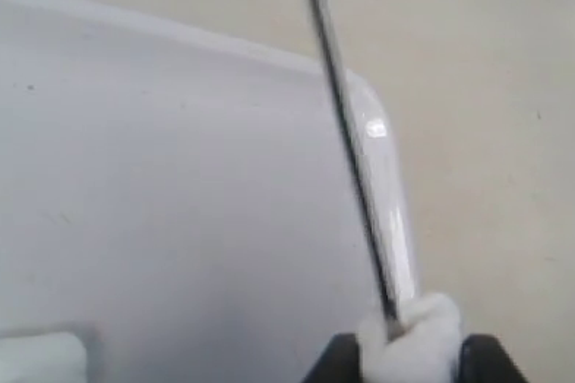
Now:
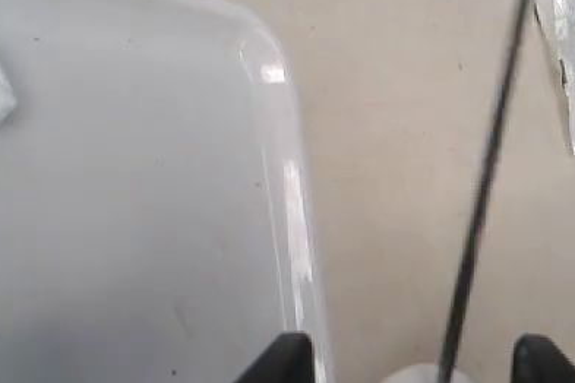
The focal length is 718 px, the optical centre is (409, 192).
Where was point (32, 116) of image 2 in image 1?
[180, 175]
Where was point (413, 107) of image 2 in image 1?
[498, 157]
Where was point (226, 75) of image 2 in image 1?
[334, 133]
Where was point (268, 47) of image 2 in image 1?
[371, 104]
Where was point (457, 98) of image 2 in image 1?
[538, 147]
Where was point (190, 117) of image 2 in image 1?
[306, 173]
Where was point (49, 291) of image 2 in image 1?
[196, 333]
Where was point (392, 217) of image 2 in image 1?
[485, 263]
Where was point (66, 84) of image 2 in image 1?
[206, 146]
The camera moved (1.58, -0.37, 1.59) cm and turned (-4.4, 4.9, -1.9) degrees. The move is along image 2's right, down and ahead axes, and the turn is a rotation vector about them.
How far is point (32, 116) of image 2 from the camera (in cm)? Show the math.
Match in image 1: (180, 175)
Lens distortion: small
With the camera's turn undone = (180, 175) rotated by (4.4, -4.9, 1.9) degrees = (110, 109)
Shift in x = 110 - 32 = 78 px
Pixels from centre = 110 - 409 = -299 px
Depth = (focal length × move right - pixels from centre × move ahead) / shift = (718 × 1.58 - (-299) × 1.59) / 78 = (1134.44 - (-475.41)) / 78 = 1609.85 / 78 = 20.6 cm
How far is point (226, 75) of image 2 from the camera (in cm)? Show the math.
Match in image 1: (334, 133)
Lens distortion: small
With the camera's turn undone = (334, 133) rotated by (4.4, -4.9, 1.9) degrees = (273, 72)
Shift in x = 273 - 226 = 47 px
Pixels from centre = 273 - 409 = -136 px
Depth = (focal length × move right - pixels from centre × move ahead) / shift = (718 × 1.58 - (-136) × 1.59) / 47 = (1134.44 - (-216.24)) / 47 = 1350.68 / 47 = 28.7 cm
